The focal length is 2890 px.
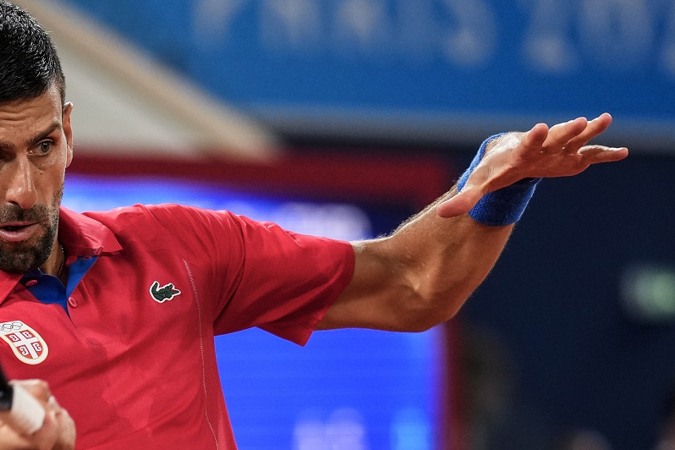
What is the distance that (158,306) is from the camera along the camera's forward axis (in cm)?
510

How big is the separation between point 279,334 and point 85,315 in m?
0.90

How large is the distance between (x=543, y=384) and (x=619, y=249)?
130 centimetres

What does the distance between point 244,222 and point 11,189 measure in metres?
0.95

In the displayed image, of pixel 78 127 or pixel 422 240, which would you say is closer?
pixel 422 240

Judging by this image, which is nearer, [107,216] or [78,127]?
[107,216]

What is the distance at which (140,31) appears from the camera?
53.9ft

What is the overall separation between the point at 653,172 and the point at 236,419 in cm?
1013

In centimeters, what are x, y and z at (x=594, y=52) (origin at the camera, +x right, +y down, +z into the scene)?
(166, -112, 1873)

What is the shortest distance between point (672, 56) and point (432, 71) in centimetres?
200

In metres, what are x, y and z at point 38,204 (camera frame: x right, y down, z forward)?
(-0.49, -0.03, 4.75)

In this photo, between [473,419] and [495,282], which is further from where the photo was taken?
[495,282]

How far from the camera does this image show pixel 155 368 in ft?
16.3

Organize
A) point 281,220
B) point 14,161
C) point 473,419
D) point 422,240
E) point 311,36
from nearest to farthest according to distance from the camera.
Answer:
point 14,161
point 422,240
point 281,220
point 473,419
point 311,36

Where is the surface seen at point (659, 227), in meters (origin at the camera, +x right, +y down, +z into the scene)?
(2.26, 0.02, 20.30)

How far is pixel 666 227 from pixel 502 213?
590 inches

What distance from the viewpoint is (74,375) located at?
4.79 metres

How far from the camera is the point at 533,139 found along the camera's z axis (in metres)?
4.99

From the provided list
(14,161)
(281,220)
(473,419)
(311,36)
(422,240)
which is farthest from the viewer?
(311,36)

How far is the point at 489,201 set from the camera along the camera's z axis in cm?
542

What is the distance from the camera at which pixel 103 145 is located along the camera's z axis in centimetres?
1299

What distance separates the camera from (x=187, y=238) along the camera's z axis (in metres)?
5.39

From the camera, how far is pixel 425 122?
59.1 feet
